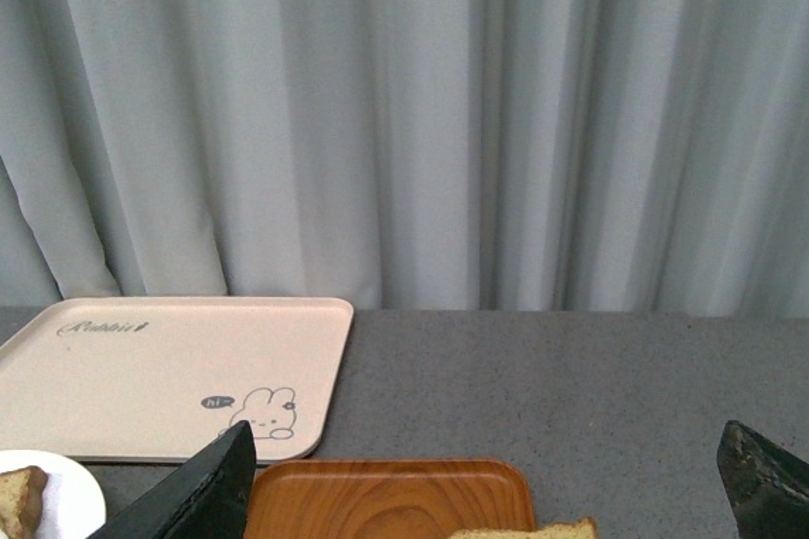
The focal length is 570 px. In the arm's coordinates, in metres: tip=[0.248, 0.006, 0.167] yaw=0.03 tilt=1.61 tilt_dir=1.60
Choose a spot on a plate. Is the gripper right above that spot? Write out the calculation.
Plate: at (71, 498)
Spot straight below the gripper: below the picture
Offset right in the picture ≈ -0.276 m
Offset up in the picture ≈ 0.216 m
Picture right, in the arm's axes = (cos(yaw), sin(yaw)) = (cos(0.03), sin(0.03)) = (1.000, 0.030)
Picture up, in the arm's axes = (-sin(yaw), cos(yaw)) = (-0.030, 1.000)
Move = offset right × picture right + offset up × picture up = -0.276 × (1.000, 0.030) + 0.216 × (-0.030, 1.000) = (-0.282, 0.208) m
New position = tip + move = (0.248, 0.006) + (-0.282, 0.208) = (-0.034, 0.214) m
Distance to move = √((-0.282)² + 0.208²) = 0.350 m
Lined up (within 0.02 m)? 0.350 ≥ 0.02, so no
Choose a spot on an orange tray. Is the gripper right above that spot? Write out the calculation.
Orange tray: at (333, 526)
Spot straight below the gripper: below the picture
Offset right in the picture ≈ -0.088 m
Offset up in the picture ≈ 0.216 m
Picture right, in the arm's axes = (cos(yaw), sin(yaw)) = (cos(0.03), sin(0.03)) = (1.000, 0.030)
Picture up, in the arm's axes = (-sin(yaw), cos(yaw)) = (-0.030, 1.000)
Move = offset right × picture right + offset up × picture up = -0.088 × (1.000, 0.030) + 0.216 × (-0.030, 1.000) = (-0.094, 0.213) m
New position = tip + move = (0.248, 0.006) + (-0.094, 0.213) = (0.154, 0.219) m
Distance to move = √((-0.094)² + 0.213²) = 0.233 m
Lined up (within 0.02 m)? 0.233 ≥ 0.02, so no
